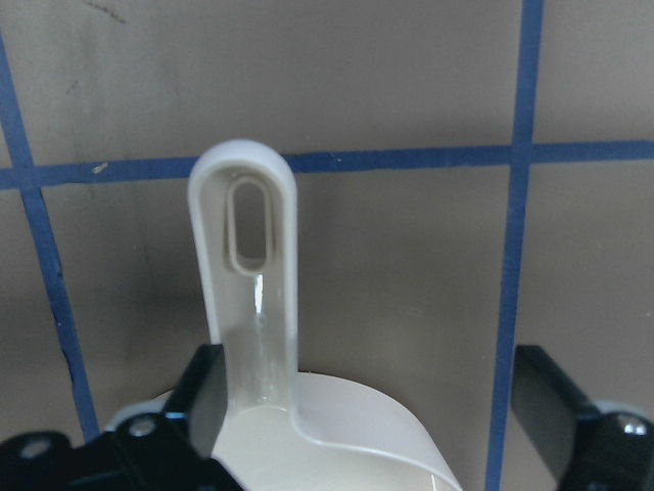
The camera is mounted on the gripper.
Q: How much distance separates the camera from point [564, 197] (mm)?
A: approx. 235mm
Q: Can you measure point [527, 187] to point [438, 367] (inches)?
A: approx. 4.1in
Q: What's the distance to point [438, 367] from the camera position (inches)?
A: approx. 10.1in
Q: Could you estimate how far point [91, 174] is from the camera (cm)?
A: approx. 22.2cm
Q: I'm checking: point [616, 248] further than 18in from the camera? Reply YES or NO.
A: NO
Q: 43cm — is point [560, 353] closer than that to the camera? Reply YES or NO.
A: YES
